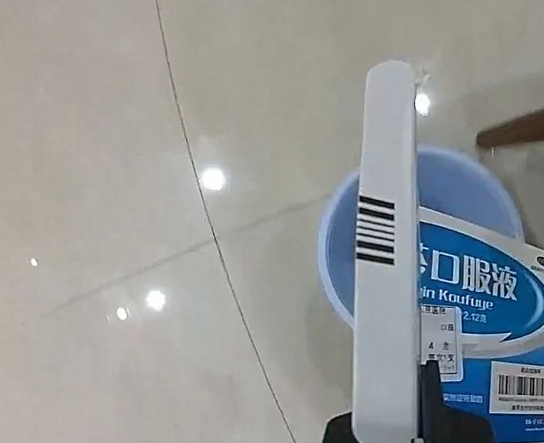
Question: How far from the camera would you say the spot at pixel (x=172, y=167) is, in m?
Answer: Estimated at 0.858 m.

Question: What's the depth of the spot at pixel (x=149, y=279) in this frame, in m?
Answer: The spot at pixel (x=149, y=279) sits about 0.853 m away.

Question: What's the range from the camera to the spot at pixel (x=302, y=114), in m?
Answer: 0.817 m.

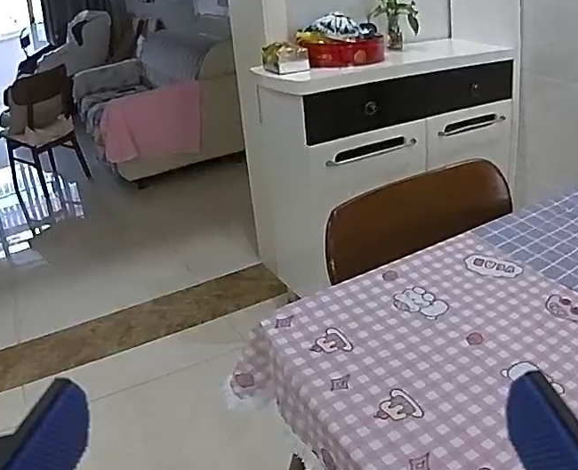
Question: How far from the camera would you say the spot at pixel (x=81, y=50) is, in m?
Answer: Estimated at 5.153 m.

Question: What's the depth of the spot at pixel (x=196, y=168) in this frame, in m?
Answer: The spot at pixel (x=196, y=168) sits about 3.496 m away.

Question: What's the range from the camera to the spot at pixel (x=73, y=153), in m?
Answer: 3.865 m.

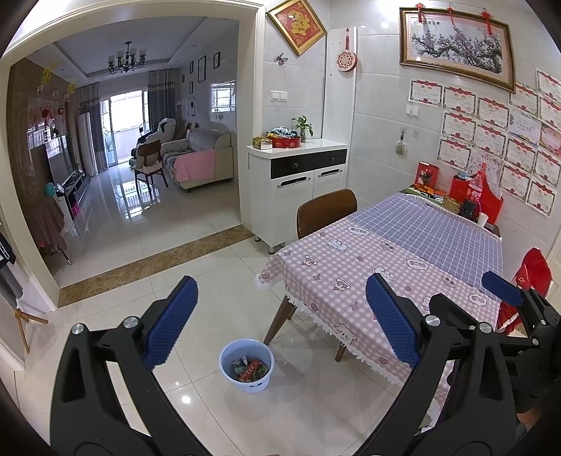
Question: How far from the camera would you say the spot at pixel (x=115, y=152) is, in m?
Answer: Estimated at 4.416 m.

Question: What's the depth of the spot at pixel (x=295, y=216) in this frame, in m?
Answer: The spot at pixel (x=295, y=216) sits about 1.825 m away.

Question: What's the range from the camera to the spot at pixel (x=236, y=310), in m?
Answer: 1.309 m.

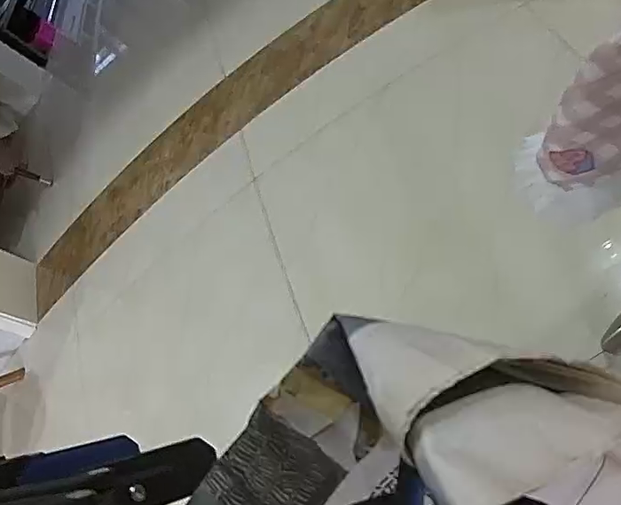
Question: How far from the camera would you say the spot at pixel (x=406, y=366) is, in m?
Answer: Estimated at 0.109 m.

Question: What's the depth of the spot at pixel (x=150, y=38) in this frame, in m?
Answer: The spot at pixel (x=150, y=38) sits about 2.141 m away.

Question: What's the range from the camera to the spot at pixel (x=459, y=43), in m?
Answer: 1.182 m.

